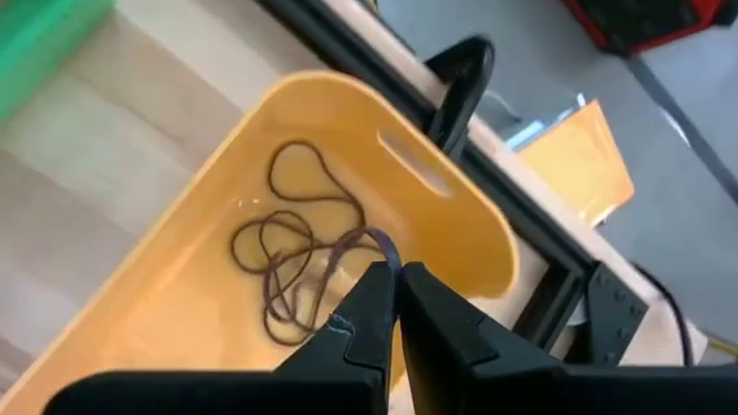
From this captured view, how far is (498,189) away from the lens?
272mm

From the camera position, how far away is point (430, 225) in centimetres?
23.7

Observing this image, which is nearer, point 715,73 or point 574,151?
point 574,151

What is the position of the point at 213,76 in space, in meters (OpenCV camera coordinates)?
(-0.085, -0.071, 0.229)

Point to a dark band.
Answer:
[385, 247]

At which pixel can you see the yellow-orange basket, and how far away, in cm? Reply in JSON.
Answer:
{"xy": [460, 228], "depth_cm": 21.8}

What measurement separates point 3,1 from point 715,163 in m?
2.039

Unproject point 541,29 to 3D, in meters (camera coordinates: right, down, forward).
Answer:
(0.533, -0.552, 1.316)

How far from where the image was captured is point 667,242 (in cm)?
152.5

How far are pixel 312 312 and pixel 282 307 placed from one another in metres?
0.018

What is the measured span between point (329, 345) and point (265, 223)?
0.591 feet

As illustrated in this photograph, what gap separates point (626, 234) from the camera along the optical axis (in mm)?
1459

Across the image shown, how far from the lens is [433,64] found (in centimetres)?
27.3

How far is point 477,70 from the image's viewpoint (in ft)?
0.793

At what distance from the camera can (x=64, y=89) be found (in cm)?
20.5

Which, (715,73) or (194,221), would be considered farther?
(715,73)

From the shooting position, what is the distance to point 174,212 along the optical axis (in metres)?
0.151

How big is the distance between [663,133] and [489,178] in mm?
1589
